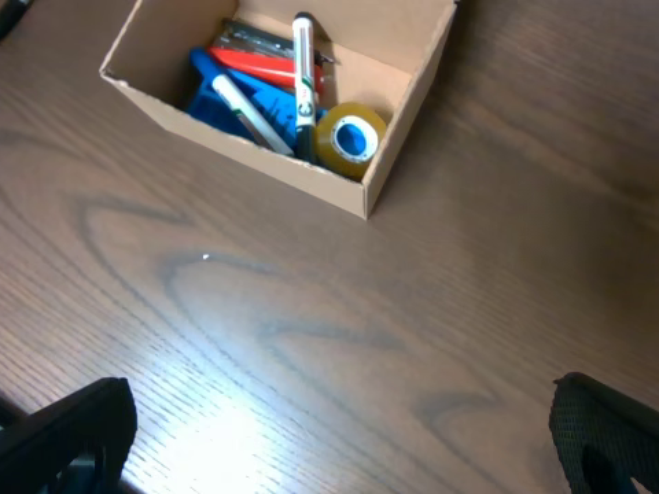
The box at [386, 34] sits 34 cm from the camera.
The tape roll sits 34 cm from the camera.
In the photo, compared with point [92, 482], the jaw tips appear higher.
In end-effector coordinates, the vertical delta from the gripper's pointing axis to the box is 8 cm up.
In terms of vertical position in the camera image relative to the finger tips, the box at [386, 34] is further up.
